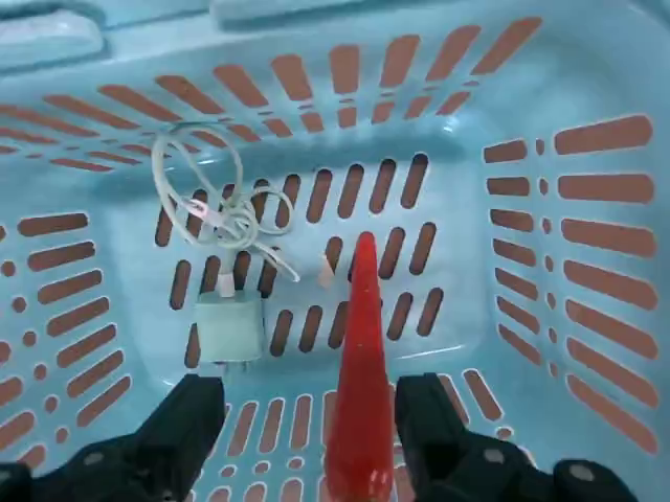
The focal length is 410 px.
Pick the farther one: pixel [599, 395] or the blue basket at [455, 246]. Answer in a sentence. The blue basket at [455, 246] is further away.
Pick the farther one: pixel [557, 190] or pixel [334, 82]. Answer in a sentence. Pixel [557, 190] is further away.
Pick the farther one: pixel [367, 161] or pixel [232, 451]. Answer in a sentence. Pixel [367, 161] is further away.
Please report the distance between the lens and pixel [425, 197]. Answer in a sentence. Pixel [425, 197] sits about 280 millimetres away.
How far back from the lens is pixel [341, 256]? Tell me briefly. About 288 millimetres.
